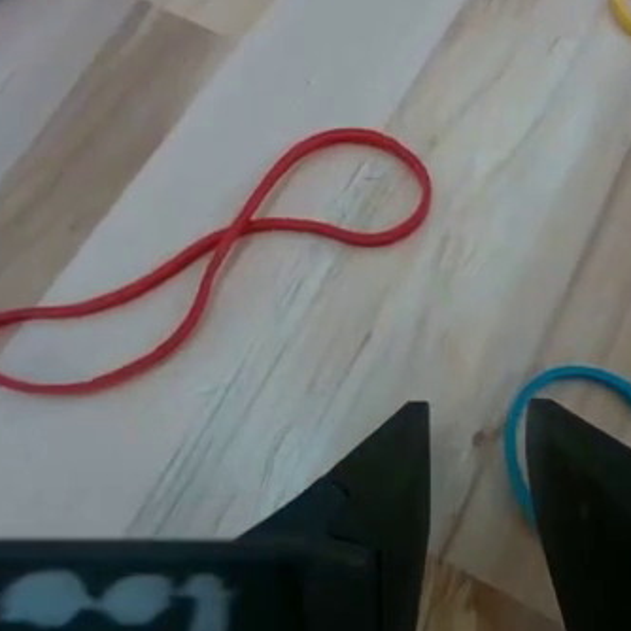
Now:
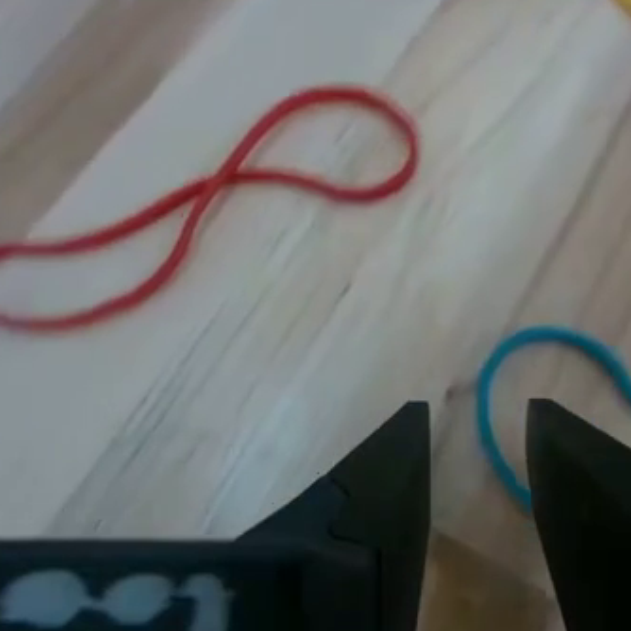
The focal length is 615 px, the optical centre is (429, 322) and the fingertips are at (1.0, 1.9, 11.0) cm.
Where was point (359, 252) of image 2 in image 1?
[378, 299]
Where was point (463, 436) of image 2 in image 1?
[493, 480]
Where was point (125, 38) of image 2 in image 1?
[129, 90]
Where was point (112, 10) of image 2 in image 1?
[114, 62]
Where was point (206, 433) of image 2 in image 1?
[239, 489]
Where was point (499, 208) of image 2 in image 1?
[515, 246]
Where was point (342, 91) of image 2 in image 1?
[351, 134]
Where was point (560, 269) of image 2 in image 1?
[580, 305]
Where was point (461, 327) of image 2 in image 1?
[486, 369]
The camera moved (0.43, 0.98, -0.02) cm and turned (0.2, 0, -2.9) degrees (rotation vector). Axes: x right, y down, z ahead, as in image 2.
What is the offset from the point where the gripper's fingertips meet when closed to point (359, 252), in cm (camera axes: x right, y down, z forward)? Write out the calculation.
Same point in image 1: (378, 299)
Lens distortion: small
With the camera's turn undone = (378, 299) rotated by (-0.2, 0, 2.9) degrees = (379, 299)
Disparity in y = 299 - 252 = 47 px
Pixels from centre = 299 - 322 = -23 px
Depth = (focal length * move down - pixels from centre * move ahead) / disparity = (615 * 0.98 - (-23) * (-0.02)) / 47 = (602.7 - 0.46) / 47 = 602.24 / 47 = 12.8 cm
Right of the camera = (x - centre x) * depth / focal length = (359 - 429) * 12.8 / 615 = -1.5 cm
Down from the camera = (y - centre y) * depth / focal length = (252 - 322) * 12.8 / 615 = -1.5 cm
From the fingertips = (right, down, depth) - fingertips = (-1.5, -1.5, 12.8) - (1.0, 1.9, 11.0) = (-2.5, -3.4, 1.8) cm
Between the fingers? no
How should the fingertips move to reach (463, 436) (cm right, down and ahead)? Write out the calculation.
Same point in image 1: (493, 480)
Lens distortion: small
With the camera's turn undone = (493, 480) rotated by (-0.2, 0, 2.9) degrees = (485, 485)
Disparity in y = 485 - 436 = 49 px
Pixels from centre = 485 - 322 = 163 px
Depth = (focal length * move down - pixels from centre * move ahead) / disparity = (615 * 0.98 - 163 * (-0.02)) / 49 = (602.7 - (-3.26)) / 49 = 605.96 / 49 = 12.4 cm
Right of the camera = (x - centre x) * depth / focal length = (463 - 429) * 12.4 / 615 = 0.7 cm
Down from the camera = (y - centre y) * depth / focal length = (436 - 322) * 12.4 / 615 = 2.3 cm
From the fingertips = (right, down, depth) - fingertips = (0.7, 2.3, 12.4) - (1.0, 1.9, 11.0) = (-0.3, 0.4, 1.4) cm
Between the fingers? maybe
